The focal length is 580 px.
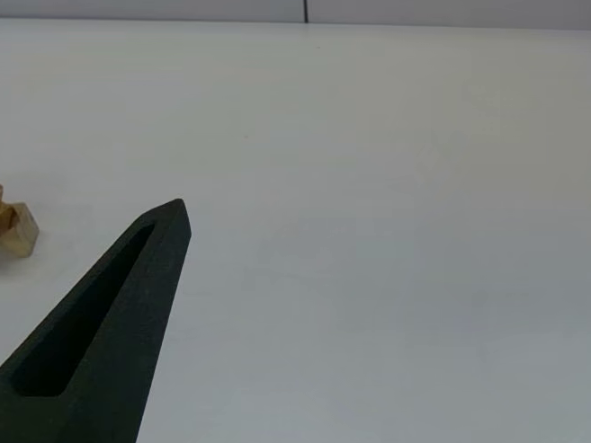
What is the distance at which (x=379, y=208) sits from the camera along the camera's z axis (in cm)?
44.8

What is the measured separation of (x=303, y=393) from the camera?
1.093 feet

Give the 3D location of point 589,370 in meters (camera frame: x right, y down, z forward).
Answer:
(0.176, 0.090, 0.327)

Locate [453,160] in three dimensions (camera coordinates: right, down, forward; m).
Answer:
(0.136, -0.052, 0.487)

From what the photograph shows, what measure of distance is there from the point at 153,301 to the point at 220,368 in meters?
0.255

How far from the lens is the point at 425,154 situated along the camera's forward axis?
496 millimetres

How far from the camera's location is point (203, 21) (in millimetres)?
711

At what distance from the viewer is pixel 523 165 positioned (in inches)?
18.81

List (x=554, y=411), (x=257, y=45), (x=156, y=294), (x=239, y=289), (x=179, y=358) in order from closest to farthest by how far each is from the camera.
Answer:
(x=156, y=294), (x=554, y=411), (x=179, y=358), (x=239, y=289), (x=257, y=45)

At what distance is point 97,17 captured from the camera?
0.725m

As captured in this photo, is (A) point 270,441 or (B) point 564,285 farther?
(B) point 564,285

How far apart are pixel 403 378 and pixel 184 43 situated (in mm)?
483

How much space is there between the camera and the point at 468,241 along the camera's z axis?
1.360 feet

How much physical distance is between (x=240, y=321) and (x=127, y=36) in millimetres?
448

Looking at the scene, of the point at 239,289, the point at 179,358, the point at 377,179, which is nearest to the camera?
the point at 179,358

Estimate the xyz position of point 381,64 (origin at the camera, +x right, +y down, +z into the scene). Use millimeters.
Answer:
(94, -167, 619)

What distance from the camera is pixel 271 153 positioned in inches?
20.08

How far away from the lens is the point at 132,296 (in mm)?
97

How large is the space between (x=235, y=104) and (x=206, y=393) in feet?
1.031

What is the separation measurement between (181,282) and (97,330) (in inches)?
12.16

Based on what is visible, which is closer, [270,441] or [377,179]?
[270,441]

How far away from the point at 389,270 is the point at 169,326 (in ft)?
0.492

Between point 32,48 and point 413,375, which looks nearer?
point 413,375
